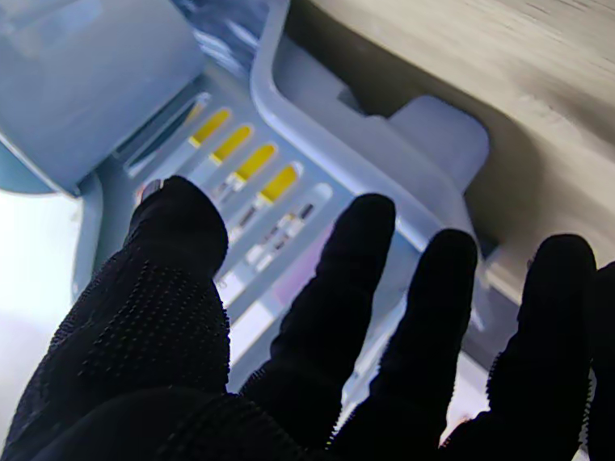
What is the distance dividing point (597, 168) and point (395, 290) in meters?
0.10

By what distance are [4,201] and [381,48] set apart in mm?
945

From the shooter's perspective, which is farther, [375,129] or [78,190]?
[78,190]

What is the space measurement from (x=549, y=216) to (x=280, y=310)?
6.29 inches

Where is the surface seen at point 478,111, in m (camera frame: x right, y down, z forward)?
(0.079, -0.056, 0.197)

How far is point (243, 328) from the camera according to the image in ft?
0.64

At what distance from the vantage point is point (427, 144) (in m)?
0.20

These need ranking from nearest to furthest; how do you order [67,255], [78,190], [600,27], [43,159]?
[600,27] < [43,159] < [78,190] < [67,255]

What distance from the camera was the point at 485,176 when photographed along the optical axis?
25.9 centimetres

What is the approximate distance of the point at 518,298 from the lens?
50.2cm

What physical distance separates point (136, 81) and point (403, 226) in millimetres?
157

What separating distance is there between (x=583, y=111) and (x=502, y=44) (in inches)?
1.43

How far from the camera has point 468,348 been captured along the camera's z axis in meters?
0.56

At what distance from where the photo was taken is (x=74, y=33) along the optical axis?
0.23 meters

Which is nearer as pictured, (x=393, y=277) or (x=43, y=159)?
(x=393, y=277)

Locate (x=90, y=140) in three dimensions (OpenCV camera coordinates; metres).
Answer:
(-0.106, -0.044, 0.231)

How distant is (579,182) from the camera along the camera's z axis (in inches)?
7.17

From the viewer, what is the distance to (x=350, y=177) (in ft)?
0.62

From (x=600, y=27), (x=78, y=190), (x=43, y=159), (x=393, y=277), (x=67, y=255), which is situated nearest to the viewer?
(x=600, y=27)

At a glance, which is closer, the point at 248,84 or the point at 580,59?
the point at 580,59

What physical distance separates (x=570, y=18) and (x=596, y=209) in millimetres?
108

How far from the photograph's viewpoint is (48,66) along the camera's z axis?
0.718ft

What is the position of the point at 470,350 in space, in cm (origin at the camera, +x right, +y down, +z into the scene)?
(21.4, 15.8, 56.1)
